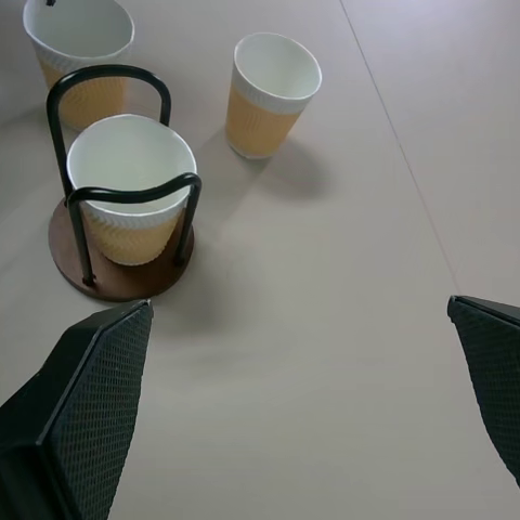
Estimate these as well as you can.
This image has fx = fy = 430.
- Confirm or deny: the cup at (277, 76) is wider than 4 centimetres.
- yes
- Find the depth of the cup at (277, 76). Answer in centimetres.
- 36.7 centimetres.
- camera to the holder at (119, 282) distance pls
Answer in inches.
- Close to 12.1 inches.
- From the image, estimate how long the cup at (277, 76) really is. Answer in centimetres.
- Approximately 9.9 centimetres.
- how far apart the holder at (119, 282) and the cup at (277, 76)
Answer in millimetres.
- Just about 218 millimetres.
